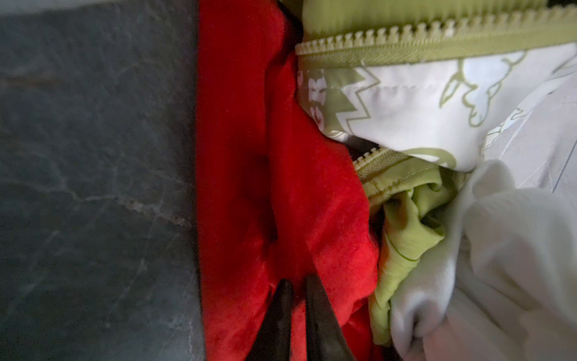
I'm trying to figure out if point (373, 243) or point (511, 201) is closer to the camera. Which? Answer in a sentence.
Of point (373, 243) and point (511, 201), the shallower in depth is point (511, 201).
Give me the depth of point (355, 164). Answer in a sentence.
The distance from the camera to point (355, 164) is 0.093 meters.
What's the distance from my viewpoint to point (474, 166)? Answer in a sentence.
Seen from the camera, point (474, 166) lies at a depth of 0.087 meters.
